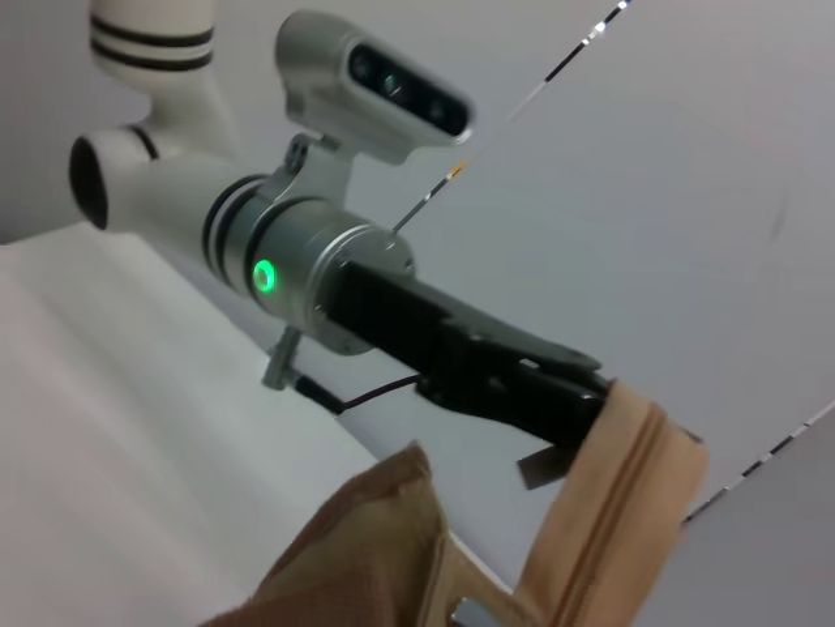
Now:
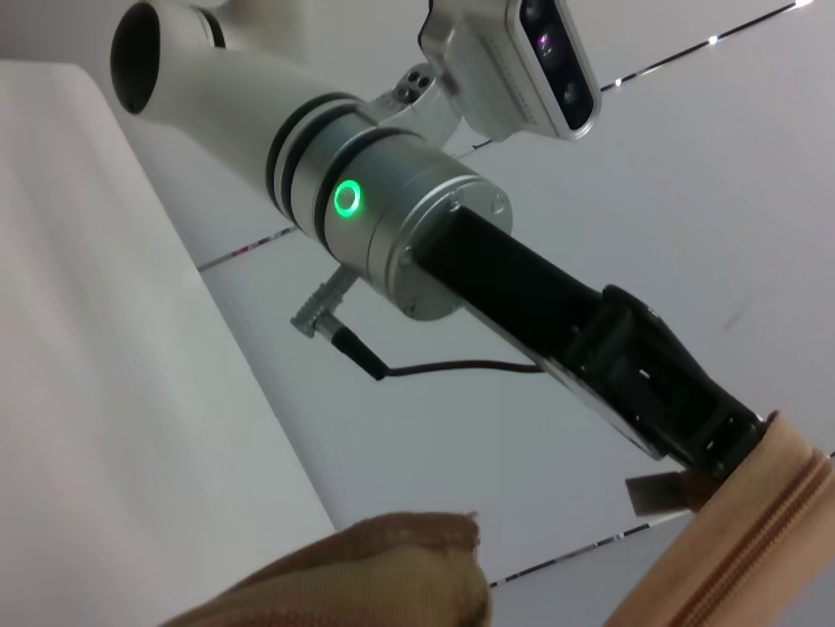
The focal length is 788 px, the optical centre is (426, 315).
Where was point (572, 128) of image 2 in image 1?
[453, 135]
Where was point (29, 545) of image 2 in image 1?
out of view
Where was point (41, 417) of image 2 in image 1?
[127, 530]
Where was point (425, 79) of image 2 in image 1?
[304, 147]
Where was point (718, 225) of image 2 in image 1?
[711, 153]
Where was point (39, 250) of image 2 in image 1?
[93, 390]
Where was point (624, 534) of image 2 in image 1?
[733, 477]
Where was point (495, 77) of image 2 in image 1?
[362, 124]
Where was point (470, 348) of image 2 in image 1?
hidden
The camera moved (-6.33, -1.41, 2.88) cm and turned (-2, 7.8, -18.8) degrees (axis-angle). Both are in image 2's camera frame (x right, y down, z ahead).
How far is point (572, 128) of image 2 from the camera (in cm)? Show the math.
Match in image 1: (453, 135)
Lens distortion: small
Without the rotation = (453, 135) rotated by (2, -7.8, 18.8) degrees = (409, 107)
Parallax in x = 409 - 572 = -163 px
Pixels from centre = 409 - 426 = -17 px
Depth = (focal length * move right - pixels from centre * move ahead) / parallax = (788 * (-6.33) - (-17) * 2.88) / (-163) = (-4988.04 - (-48.96)) / (-163) = -4939.08 / (-163) = 30.3 cm
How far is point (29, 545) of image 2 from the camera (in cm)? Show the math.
Match in image 1: out of view, so can't triangulate
Estimated depth ≈ 34.2 cm
